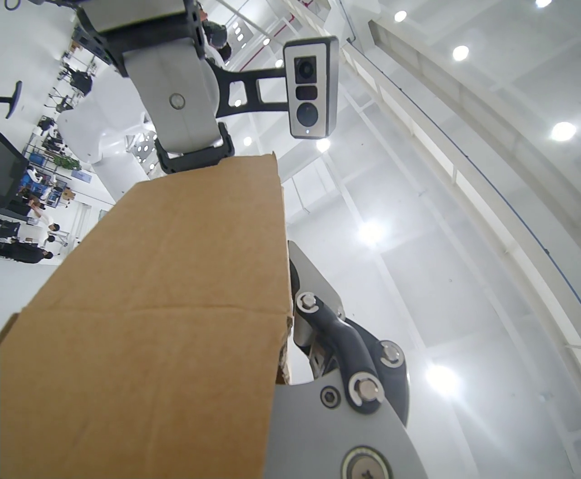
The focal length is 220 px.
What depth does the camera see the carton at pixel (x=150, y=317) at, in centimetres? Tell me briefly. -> The camera sees the carton at pixel (x=150, y=317) at a depth of 5.9 cm.
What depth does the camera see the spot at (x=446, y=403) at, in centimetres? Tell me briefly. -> The camera sees the spot at (x=446, y=403) at a depth of 425.0 cm.
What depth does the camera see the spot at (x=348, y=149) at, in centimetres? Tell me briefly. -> The camera sees the spot at (x=348, y=149) at a depth of 604.1 cm.
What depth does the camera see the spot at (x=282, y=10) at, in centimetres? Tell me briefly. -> The camera sees the spot at (x=282, y=10) at a depth of 671.7 cm.
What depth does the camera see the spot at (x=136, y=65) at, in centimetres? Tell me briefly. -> The camera sees the spot at (x=136, y=65) at a depth of 10.3 cm.
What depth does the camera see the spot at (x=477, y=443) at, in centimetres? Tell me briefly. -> The camera sees the spot at (x=477, y=443) at a depth of 382.7 cm.
